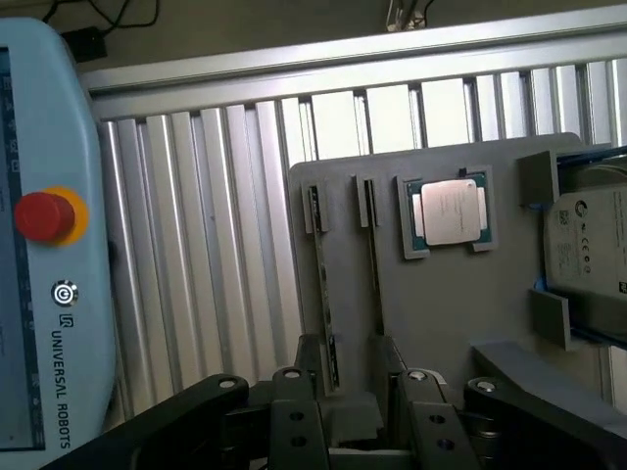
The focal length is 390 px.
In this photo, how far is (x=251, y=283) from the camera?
28.7cm

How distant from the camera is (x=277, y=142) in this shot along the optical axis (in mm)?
283

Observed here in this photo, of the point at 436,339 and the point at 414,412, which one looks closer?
the point at 414,412

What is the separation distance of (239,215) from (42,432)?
195 millimetres

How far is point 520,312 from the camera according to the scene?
0.276 m

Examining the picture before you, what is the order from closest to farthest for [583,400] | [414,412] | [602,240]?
[414,412]
[583,400]
[602,240]

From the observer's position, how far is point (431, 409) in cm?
8.7

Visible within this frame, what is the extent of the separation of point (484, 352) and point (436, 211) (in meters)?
0.103

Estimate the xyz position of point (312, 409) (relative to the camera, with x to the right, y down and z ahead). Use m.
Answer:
(0.000, 0.039, 0.088)

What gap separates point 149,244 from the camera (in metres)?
0.287

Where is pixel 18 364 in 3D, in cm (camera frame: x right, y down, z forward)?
(-19.6, 8.3, 25.3)

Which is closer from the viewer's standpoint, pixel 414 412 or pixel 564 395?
pixel 414 412

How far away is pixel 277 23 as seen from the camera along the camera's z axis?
3.630 feet

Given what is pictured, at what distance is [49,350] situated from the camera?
0.813 ft

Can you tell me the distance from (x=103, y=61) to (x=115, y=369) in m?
1.179

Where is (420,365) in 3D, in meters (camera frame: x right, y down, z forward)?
(0.078, 0.092, 0.279)

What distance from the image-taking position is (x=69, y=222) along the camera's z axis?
23.4 cm

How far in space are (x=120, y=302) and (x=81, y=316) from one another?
0.042 metres

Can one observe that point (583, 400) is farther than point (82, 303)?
No

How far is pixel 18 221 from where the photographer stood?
0.733 ft

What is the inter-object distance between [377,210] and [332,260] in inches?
2.03

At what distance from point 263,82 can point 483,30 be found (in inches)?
6.43

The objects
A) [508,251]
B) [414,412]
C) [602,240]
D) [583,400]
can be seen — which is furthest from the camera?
[508,251]
